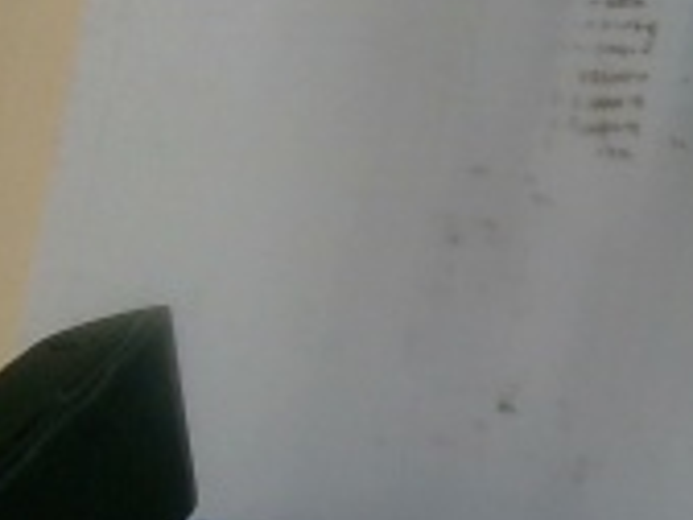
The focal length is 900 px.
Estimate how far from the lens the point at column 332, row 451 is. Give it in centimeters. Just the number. 39.8
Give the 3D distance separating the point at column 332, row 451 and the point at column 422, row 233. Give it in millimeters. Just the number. 104
